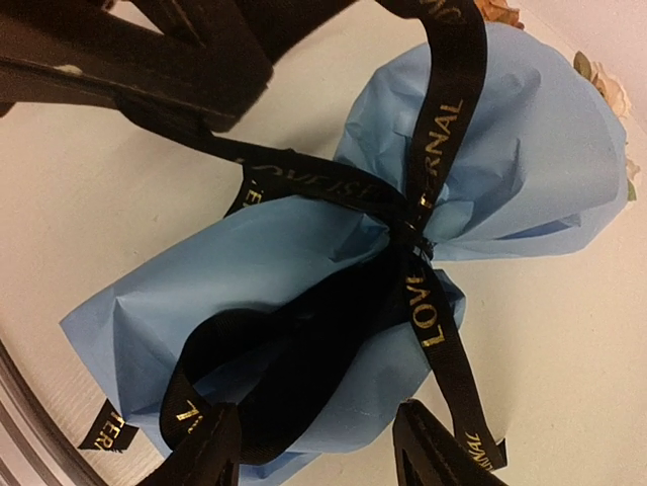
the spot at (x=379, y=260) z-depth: 137 millimetres
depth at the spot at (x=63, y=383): 157 millimetres
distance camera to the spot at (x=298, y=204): 139 millimetres
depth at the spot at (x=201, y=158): 215 millimetres
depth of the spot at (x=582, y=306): 232 millimetres
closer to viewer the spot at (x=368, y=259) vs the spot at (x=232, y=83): the spot at (x=232, y=83)
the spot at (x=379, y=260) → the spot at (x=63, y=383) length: 192 millimetres
